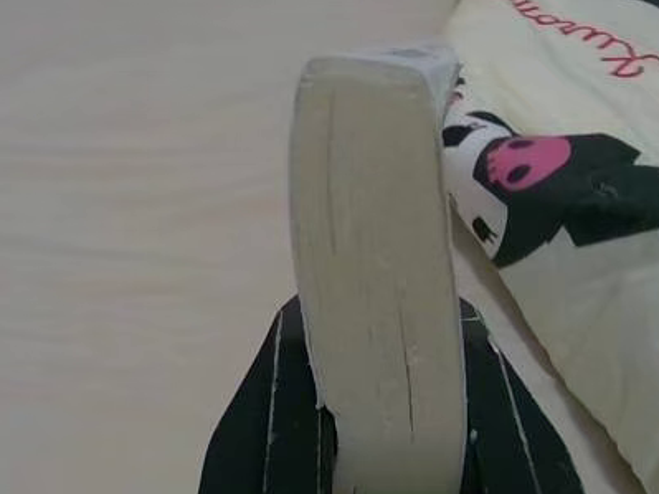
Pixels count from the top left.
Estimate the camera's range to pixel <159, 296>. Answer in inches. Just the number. 14.5
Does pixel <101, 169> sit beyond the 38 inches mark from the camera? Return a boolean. False
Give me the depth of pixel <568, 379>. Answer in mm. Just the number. 312
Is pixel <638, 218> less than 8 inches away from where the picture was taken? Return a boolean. False
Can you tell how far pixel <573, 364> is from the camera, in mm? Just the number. 305
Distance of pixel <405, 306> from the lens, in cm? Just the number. 7.2
